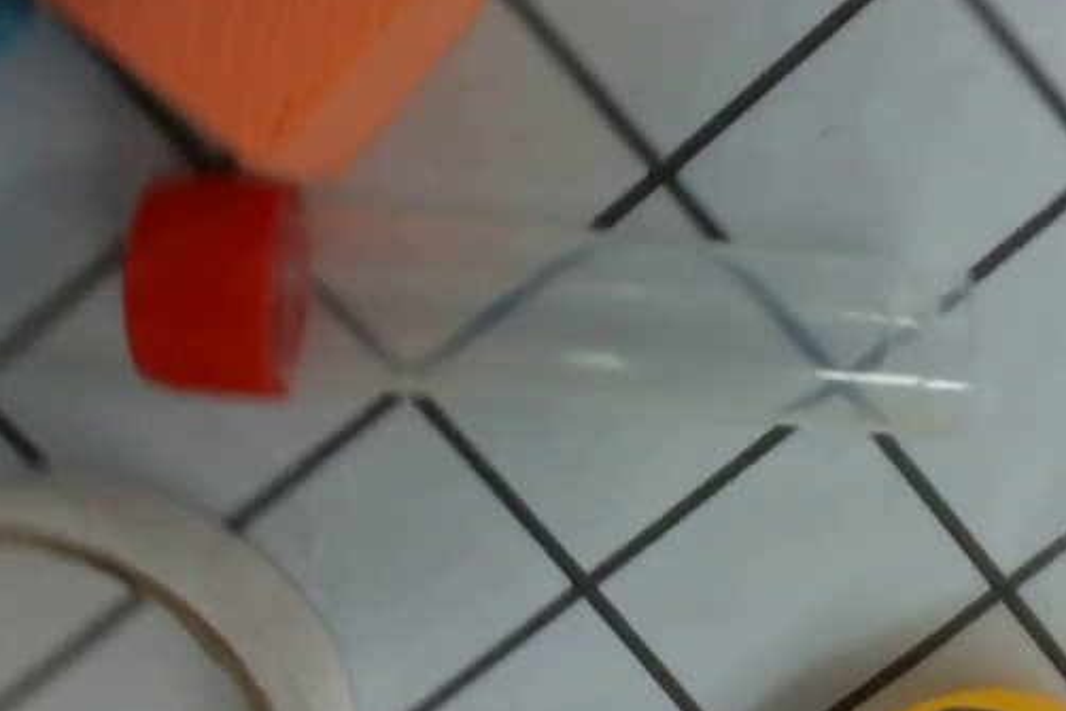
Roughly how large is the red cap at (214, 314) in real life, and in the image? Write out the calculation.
Real size ≈ 2.8 cm
Edge pixels: (208, 394), (225, 174)
Size in the image = √((225 − 208)² + (394 − 174)²) = 221 px
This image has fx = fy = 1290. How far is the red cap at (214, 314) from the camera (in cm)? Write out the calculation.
Distance from the camera = focal length × real size / size in the image = 1290 × 2.8 / 221 = 16.3 cm
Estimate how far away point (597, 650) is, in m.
0.20
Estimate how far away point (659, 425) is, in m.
0.19
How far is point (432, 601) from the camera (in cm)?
19.5
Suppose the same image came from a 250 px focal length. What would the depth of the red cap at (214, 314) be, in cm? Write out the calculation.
Distance from the camera = focal length × real size / size in the image = 250 × 2.8 / 221 = 3.2 cm
